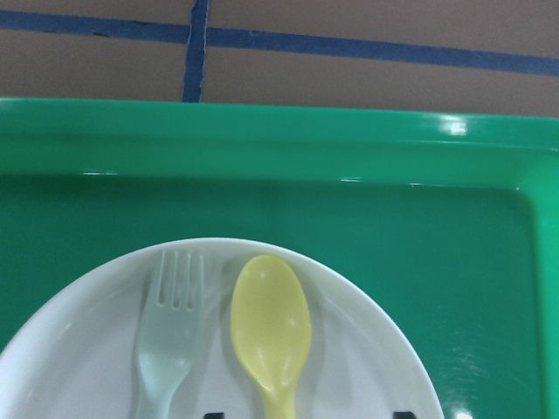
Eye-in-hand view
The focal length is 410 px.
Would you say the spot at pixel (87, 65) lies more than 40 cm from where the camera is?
No
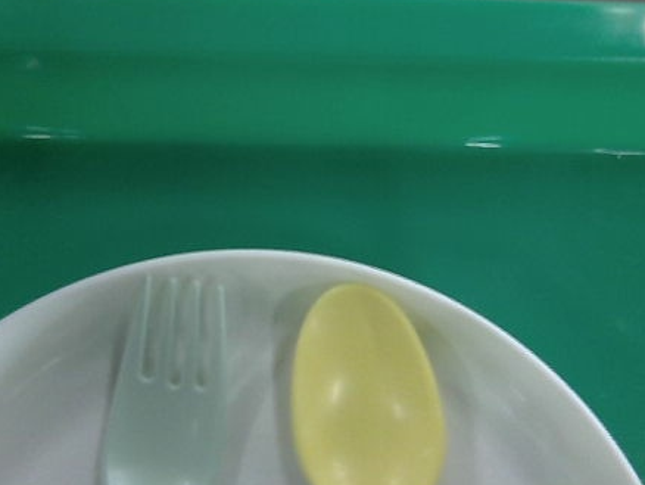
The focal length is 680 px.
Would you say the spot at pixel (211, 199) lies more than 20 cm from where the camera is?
No
